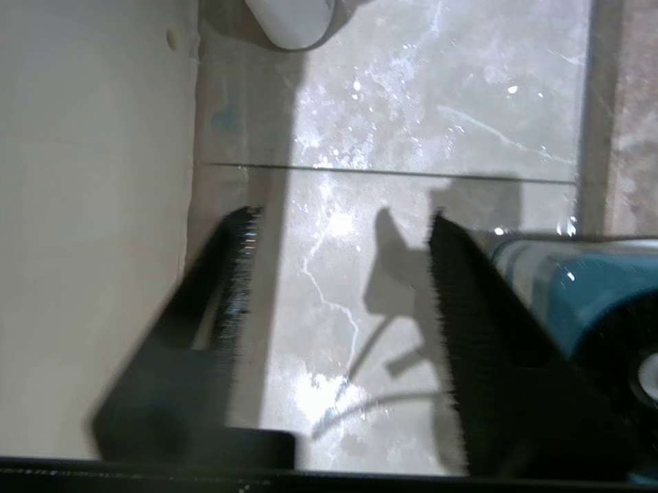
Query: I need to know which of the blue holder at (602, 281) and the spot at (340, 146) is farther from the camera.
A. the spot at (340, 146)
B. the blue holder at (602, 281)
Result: A
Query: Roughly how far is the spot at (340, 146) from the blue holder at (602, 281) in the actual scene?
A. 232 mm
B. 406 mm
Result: A
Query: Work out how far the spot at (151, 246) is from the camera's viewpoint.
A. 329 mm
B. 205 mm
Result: A
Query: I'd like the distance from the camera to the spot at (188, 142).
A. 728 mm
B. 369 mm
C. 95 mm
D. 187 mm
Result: B
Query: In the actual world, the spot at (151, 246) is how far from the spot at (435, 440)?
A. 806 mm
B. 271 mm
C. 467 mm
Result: B
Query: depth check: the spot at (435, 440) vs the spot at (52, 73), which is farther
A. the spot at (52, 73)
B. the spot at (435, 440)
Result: B
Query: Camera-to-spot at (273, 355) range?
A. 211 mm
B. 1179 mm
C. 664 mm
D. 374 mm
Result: D
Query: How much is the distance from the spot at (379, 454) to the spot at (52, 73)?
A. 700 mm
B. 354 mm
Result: B
